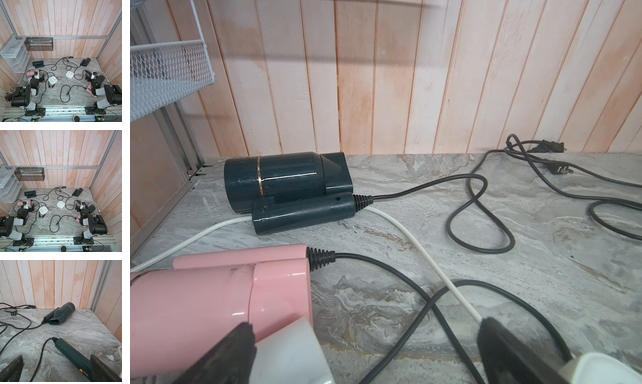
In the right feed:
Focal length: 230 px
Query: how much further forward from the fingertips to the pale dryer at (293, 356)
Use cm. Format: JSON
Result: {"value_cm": 1.3}
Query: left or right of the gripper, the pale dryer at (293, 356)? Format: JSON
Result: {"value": "left"}
